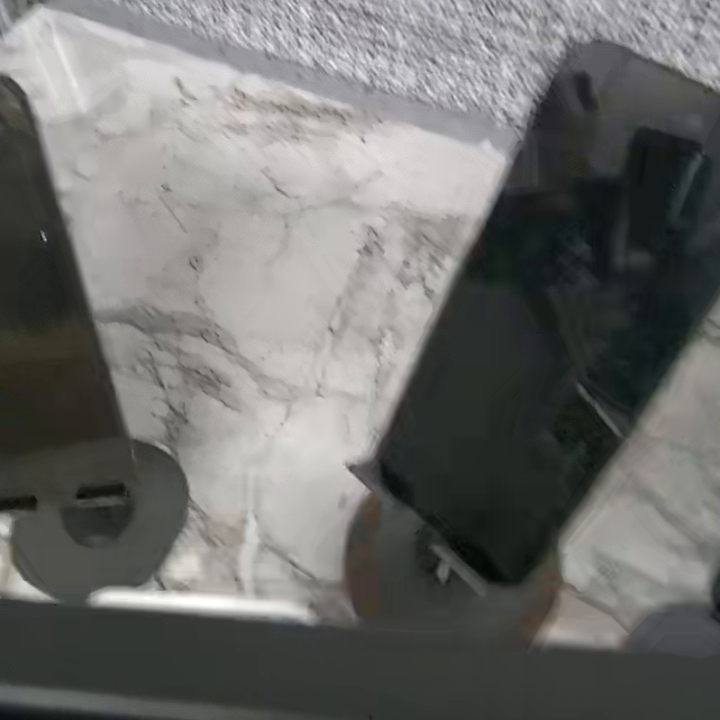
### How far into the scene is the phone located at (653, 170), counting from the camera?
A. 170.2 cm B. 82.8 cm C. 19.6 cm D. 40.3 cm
C

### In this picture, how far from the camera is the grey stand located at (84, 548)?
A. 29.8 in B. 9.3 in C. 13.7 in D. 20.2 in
C

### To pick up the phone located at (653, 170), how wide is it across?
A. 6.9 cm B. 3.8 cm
A

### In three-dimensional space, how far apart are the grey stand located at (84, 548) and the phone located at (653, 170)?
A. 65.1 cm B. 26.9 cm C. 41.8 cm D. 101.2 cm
B

